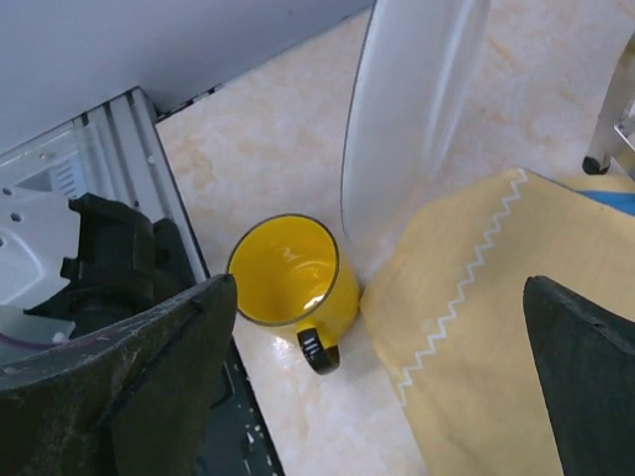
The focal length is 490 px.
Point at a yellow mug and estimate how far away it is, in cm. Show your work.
Pixel: (287, 270)
Opposite edges: (242, 239), (352, 322)
Apparent span = sqrt((352 - 242)**2 + (322 - 239)**2) = 138 px
Physical span ~ 11.0 cm
Depth = focal length * physical span / apparent span = 490 * 11.0 / 138 = 39.1 cm
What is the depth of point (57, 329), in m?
0.451
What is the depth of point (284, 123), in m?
0.531
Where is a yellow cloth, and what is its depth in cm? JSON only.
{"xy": [518, 244], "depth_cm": 40.5}
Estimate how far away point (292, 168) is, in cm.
50.1
